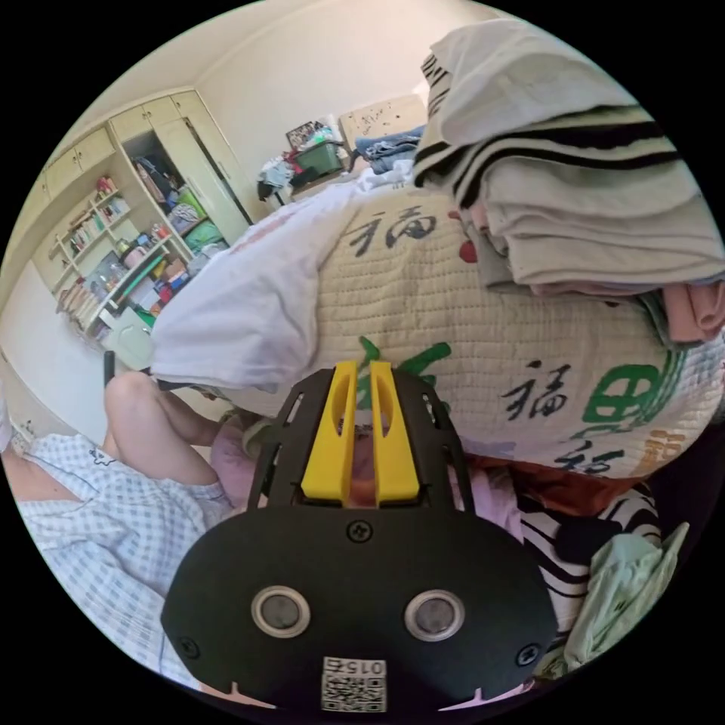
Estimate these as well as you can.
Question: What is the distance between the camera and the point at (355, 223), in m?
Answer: 0.26

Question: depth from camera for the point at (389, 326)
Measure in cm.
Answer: 19

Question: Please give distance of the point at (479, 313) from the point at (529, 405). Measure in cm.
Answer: 11

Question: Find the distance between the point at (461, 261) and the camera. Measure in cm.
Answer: 16

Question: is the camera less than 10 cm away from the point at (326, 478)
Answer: Yes.

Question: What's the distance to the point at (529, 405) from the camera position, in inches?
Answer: 7

